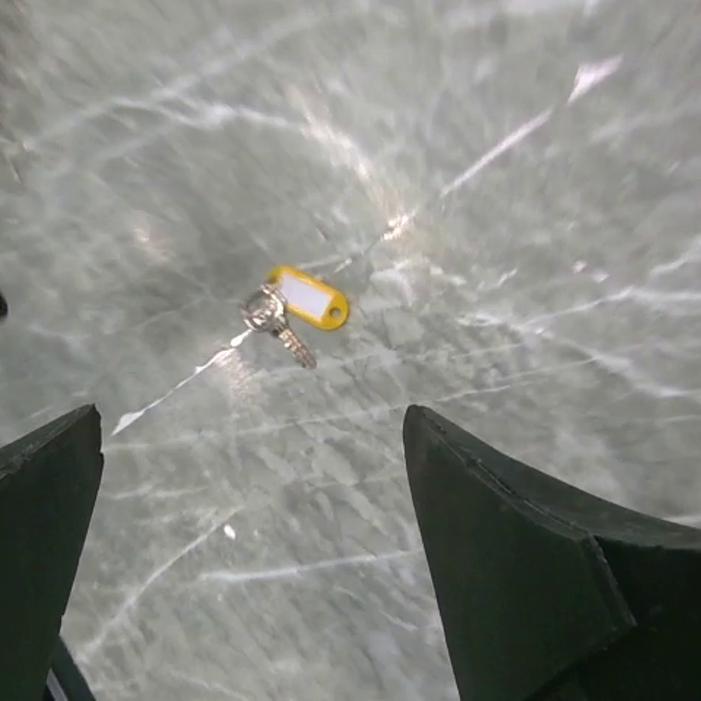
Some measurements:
The yellow key lies roughly 6 inches from the fingertips.
